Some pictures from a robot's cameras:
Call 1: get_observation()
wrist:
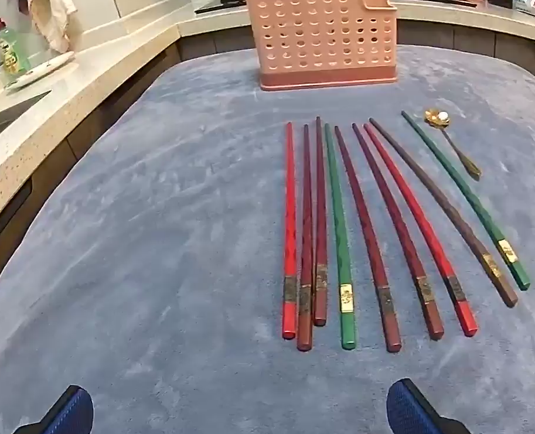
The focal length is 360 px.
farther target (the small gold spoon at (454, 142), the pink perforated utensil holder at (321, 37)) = pink perforated utensil holder
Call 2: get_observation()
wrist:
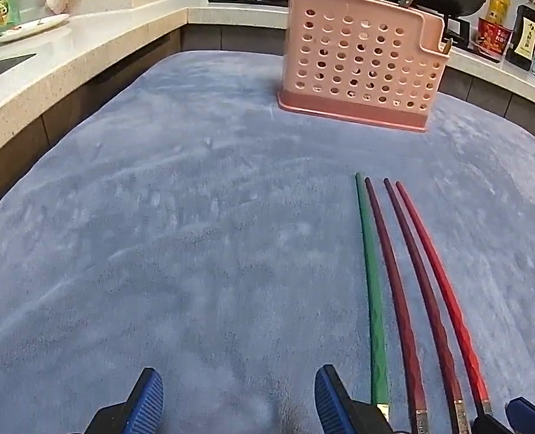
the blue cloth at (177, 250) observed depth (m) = 0.221
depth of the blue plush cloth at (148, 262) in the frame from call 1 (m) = 0.244
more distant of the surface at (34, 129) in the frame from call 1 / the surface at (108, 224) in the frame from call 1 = surface at (34, 129) in the frame from call 1
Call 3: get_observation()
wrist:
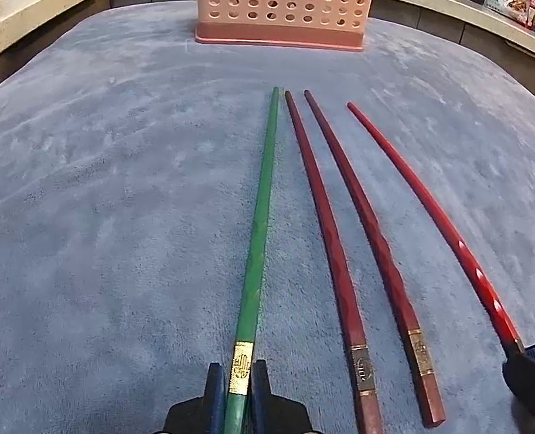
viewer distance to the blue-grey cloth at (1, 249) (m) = 0.144
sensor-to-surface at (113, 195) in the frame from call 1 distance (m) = 0.318
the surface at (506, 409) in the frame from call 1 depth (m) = 0.137
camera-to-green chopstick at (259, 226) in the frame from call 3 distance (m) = 0.166
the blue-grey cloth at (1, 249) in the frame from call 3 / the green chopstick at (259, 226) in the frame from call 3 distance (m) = 0.131
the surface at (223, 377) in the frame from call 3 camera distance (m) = 0.108
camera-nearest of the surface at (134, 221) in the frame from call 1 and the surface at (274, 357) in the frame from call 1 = surface at (274, 357) in the frame from call 1
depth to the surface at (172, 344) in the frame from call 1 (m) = 0.192
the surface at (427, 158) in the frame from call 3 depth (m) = 0.231
